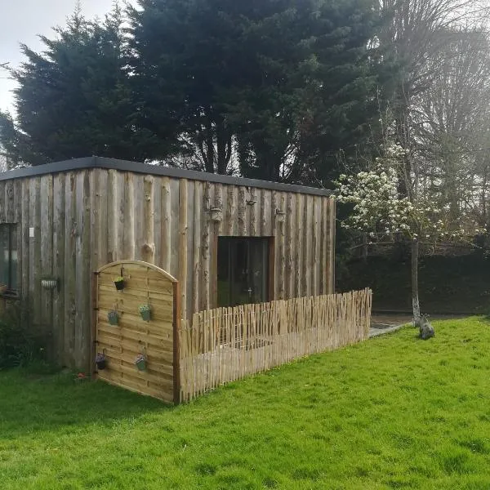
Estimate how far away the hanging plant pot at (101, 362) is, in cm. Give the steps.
Edge pixels: (101, 353), (101, 370)
True size ≈ 24.1 cm
Size in pixels = 370 - 353 = 17 px
Focal length ≈ 490 px
Depth = focal length × true size / size in pixels = 490 × 24.1 / 17 = 694.6 cm
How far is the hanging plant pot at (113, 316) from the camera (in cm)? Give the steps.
Edge pixels: (113, 310), (113, 325)
True size ≈ 21.3 cm
Size in pixels = 325 - 310 = 15 px
Depth = focal length × true size / size in pixels = 490 × 21.3 / 15 = 695.8 cm
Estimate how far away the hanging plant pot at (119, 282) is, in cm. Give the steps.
Edge pixels: (119, 277), (119, 290)
True size ≈ 18.2 cm
Size in pixels = 290 - 277 = 13 px
Depth = focal length × true size / size in pixels = 490 × 18.2 / 13 = 686.0 cm
